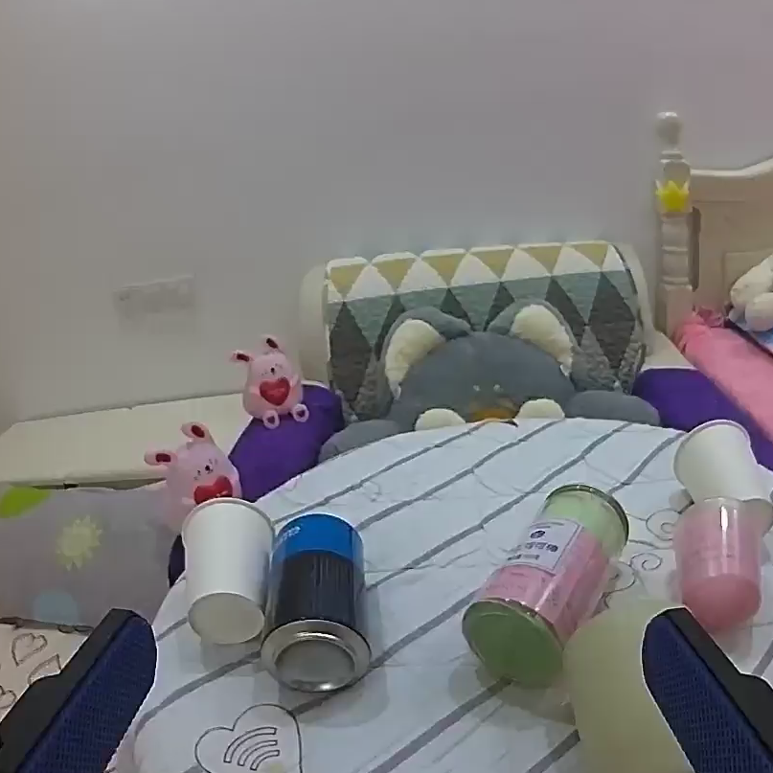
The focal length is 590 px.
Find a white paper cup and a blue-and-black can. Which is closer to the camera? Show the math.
White paper cup: at (229, 537), depth: about 40.2 cm
Blue-and-black can: at (314, 627), depth: about 32.1 cm
Comparison: 32.1 < 40.2
Answer: blue-and-black can
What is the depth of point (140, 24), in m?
1.09
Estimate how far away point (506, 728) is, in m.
0.30
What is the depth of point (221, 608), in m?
0.37
